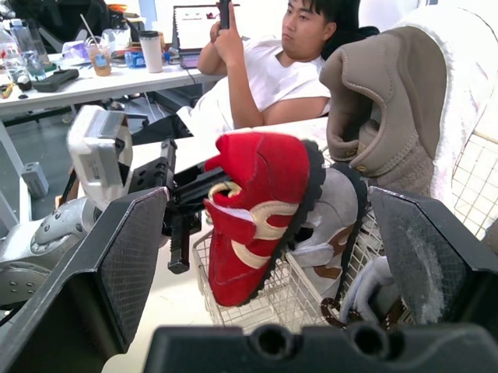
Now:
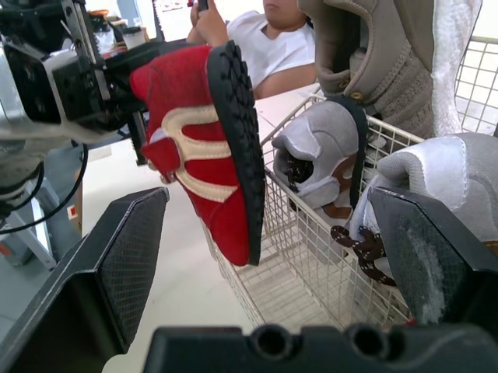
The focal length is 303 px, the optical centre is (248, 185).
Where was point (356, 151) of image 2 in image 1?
[354, 222]
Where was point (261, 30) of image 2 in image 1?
[276, 56]
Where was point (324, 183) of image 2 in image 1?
[320, 248]
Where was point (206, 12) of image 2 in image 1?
[227, 31]
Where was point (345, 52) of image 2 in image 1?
[356, 121]
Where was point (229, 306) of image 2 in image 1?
hidden
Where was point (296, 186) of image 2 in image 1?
[293, 244]
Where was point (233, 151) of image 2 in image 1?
moved
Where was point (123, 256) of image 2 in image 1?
on the gripper
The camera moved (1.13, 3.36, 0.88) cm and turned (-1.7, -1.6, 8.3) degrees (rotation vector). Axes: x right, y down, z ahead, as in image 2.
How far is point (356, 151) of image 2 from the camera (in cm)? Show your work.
In image 1: (354, 222)
Lens distortion: small
Corrected for the turn = (354, 222) rotated by (1.7, 1.6, -8.3) degrees = (367, 197)
Shift in y = 197 - 151 = 46 px
Pixels from centre = 197 - 185 = 12 px
Depth = (focal length * move down - pixels from centre * move ahead) / shift = (303 * 3.36 - 12 * 0.88) / 46 = (1018.08 - 10.56) / 46 = 1007.52 / 46 = 21.9 cm
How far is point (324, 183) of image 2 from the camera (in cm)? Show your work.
In image 1: (320, 248)
Lens distortion: small
Corrected for the turn = (320, 248) rotated by (1.7, 1.6, -8.3) degrees = (336, 227)
Shift in y = 227 - 183 = 44 px
Pixels from centre = 227 - 185 = 42 px
Depth = (focal length * move down - pixels from centre * move ahead) / shift = (303 * 3.36 - 42 * 0.88) / 44 = (1018.08 - 36.96) / 44 = 981.12 / 44 = 22.3 cm
